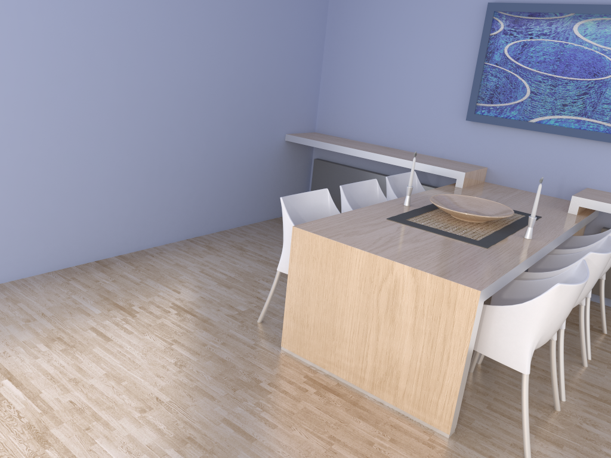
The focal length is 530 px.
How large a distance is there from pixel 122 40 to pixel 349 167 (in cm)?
241

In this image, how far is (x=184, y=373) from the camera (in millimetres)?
2624

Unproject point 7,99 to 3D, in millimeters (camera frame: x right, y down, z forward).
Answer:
(-1740, -758, 3089)

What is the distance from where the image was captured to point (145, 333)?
295 cm

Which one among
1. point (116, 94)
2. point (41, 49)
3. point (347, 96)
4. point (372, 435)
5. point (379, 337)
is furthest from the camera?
point (347, 96)

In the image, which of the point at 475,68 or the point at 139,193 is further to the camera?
the point at 475,68

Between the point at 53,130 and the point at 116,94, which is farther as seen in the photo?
the point at 116,94

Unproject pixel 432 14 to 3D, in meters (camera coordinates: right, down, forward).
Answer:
(1.06, -1.81, 4.44)

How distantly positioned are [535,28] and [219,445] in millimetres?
3579

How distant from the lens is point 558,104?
3.90 m

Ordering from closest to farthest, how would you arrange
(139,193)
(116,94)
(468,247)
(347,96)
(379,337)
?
(379,337) → (468,247) → (116,94) → (139,193) → (347,96)

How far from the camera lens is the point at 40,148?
331 centimetres

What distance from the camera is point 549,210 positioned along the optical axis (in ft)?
11.9

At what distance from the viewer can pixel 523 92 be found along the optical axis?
404 centimetres

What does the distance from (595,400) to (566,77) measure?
230 cm

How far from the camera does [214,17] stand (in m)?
4.07

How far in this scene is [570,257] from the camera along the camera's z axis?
302 cm

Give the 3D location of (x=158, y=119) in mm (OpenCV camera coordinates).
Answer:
(-1092, -813, 3927)

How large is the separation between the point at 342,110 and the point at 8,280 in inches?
128

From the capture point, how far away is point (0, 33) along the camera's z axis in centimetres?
297

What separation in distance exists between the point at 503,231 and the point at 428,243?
615 mm

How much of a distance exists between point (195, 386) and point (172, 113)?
226 cm

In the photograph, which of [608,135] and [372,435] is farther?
[608,135]
